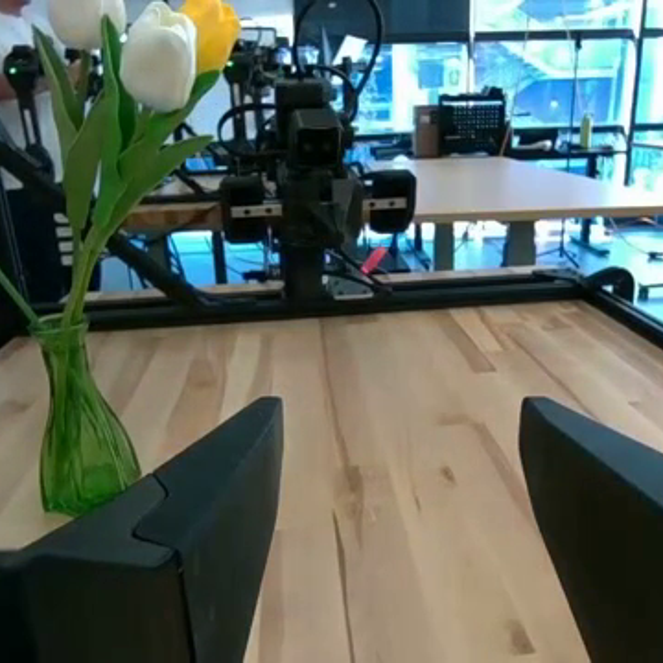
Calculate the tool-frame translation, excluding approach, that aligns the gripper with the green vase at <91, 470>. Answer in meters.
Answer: It's 0.186m left and 0.169m down in the gripper's frame.
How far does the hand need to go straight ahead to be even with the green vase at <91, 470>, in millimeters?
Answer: Roughly 235mm.
